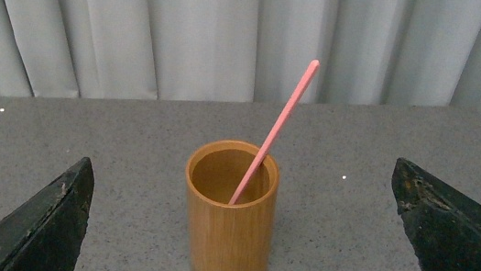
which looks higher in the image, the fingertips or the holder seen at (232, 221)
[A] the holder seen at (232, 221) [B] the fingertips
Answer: B
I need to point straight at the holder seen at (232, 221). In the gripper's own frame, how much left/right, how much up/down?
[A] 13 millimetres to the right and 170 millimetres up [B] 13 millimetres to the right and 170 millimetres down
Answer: B
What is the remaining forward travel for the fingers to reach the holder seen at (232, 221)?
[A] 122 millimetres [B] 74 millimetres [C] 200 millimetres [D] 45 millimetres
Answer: A
